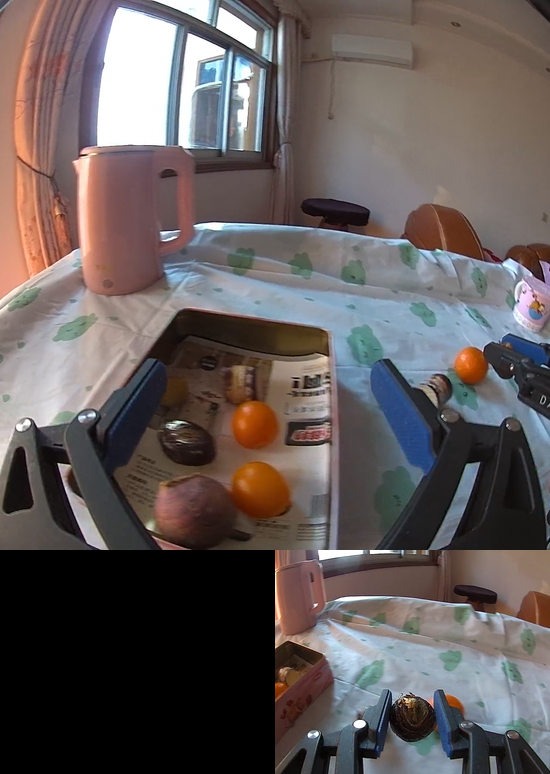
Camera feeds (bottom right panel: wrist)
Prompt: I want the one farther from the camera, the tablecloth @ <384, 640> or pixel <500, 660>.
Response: the tablecloth @ <384, 640>

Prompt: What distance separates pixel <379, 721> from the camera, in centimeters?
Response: about 8.2 cm

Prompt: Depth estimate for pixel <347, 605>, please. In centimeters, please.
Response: about 42.3 cm

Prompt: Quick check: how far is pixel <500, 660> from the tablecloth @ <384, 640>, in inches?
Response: about 9.9 in

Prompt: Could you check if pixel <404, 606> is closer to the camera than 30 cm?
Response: no

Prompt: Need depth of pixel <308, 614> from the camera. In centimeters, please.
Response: about 38.2 cm

